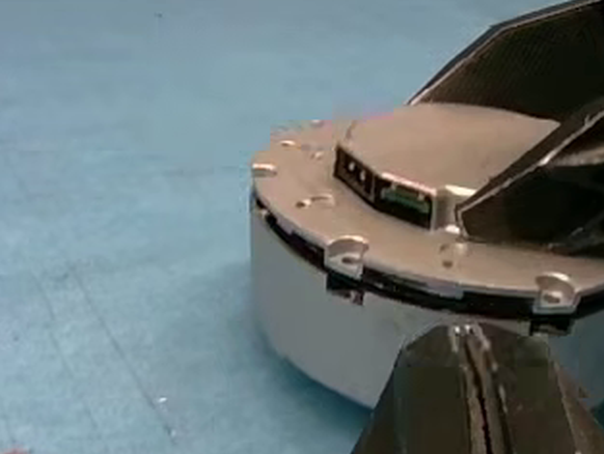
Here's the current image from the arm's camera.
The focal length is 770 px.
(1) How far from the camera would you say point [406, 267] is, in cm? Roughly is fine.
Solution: Roughly 12 centimeters from the viewpoint.
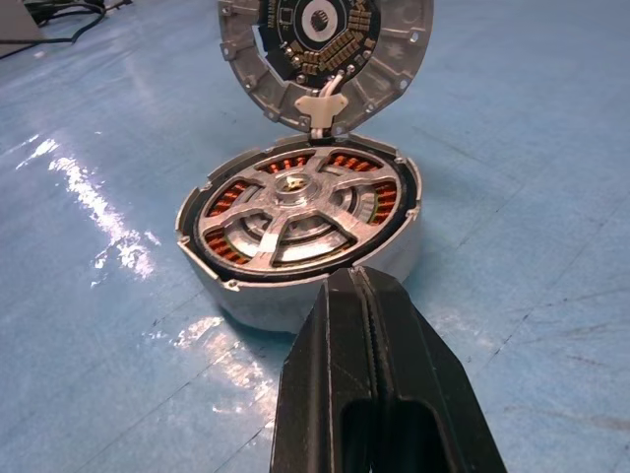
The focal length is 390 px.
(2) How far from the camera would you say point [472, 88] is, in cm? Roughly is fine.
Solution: Roughly 25 centimeters from the viewpoint.
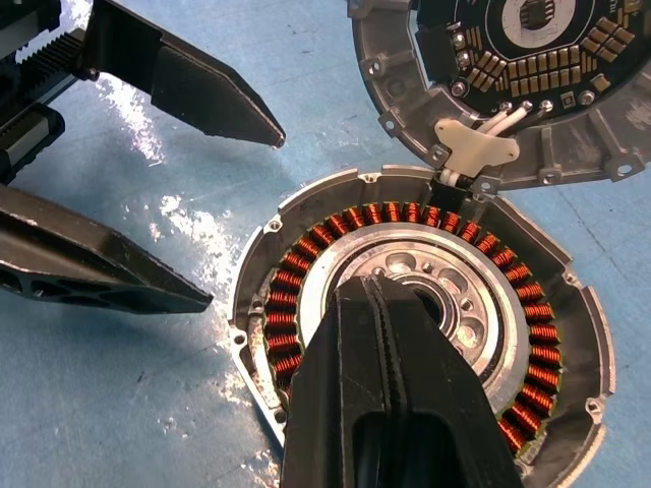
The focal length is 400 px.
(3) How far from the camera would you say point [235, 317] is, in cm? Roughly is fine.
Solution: Roughly 10 centimeters from the viewpoint.
